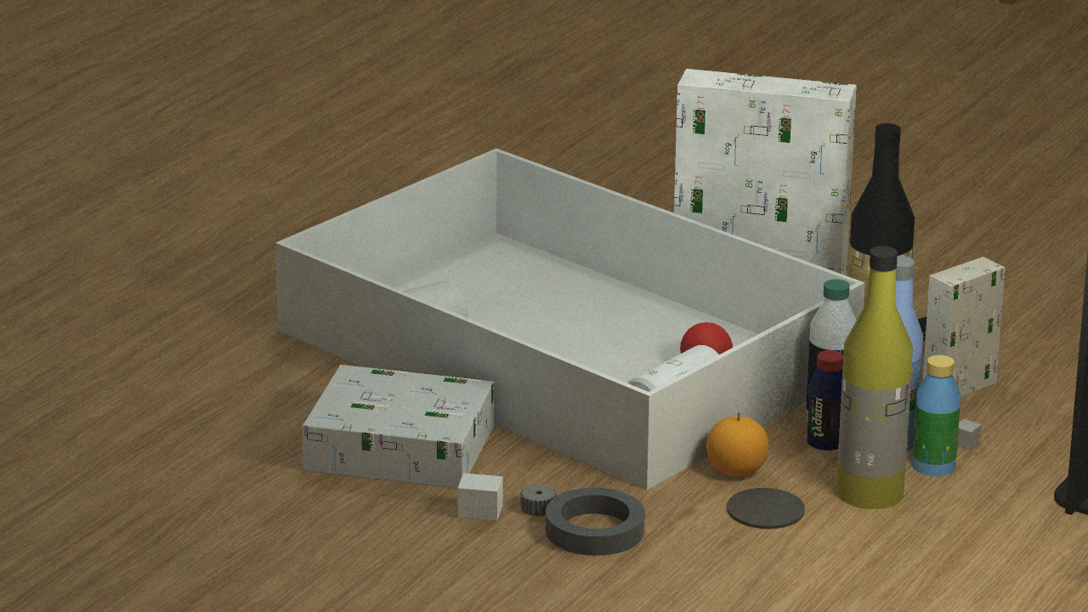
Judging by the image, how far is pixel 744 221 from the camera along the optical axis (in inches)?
163.63

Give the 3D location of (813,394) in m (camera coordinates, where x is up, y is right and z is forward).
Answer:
(-0.102, 0.311, 3.832)

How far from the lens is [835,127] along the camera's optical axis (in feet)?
13.363

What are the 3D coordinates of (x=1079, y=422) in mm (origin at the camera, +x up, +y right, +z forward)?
(-123, 563, 3492)

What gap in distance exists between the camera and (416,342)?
3952 millimetres

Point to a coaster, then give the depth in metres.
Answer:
(766, 508), 3.720 metres

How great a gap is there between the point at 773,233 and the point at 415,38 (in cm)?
103.9

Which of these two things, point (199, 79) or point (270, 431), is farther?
point (199, 79)

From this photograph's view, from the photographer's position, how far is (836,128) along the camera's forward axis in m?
4.074

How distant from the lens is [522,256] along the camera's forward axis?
14.164 feet

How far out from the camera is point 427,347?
155.20 inches

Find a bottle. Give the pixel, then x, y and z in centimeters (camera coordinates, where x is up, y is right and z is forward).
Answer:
(937, 419), at (-12.9, 44.6, 376.7)

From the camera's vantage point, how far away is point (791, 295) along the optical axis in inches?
159.81

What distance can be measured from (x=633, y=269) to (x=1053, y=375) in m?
0.558

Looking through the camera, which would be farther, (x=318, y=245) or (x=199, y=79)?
(x=199, y=79)

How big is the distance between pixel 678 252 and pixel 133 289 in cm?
69.5

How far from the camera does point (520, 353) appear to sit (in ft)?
12.578

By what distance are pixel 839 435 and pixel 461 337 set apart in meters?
0.471

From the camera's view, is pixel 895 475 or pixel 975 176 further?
pixel 975 176
